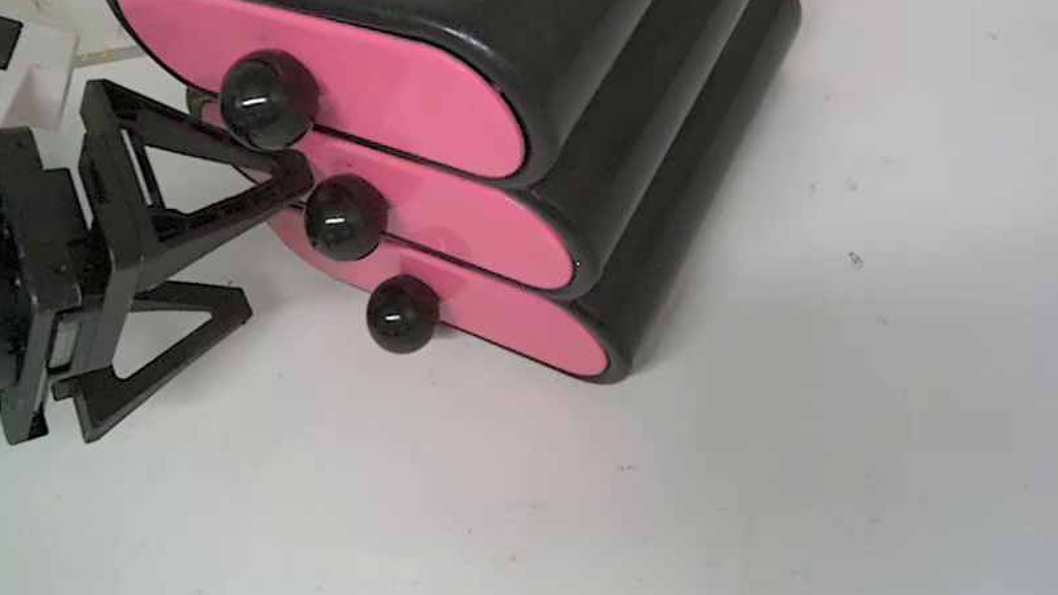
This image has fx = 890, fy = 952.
Width of the round black knob at pixel 266,97 please. [m] Format: JSON
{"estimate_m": 0.029}
camera to the round black knob at pixel 266,97 distance pls
[m] Format: JSON
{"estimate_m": 0.279}
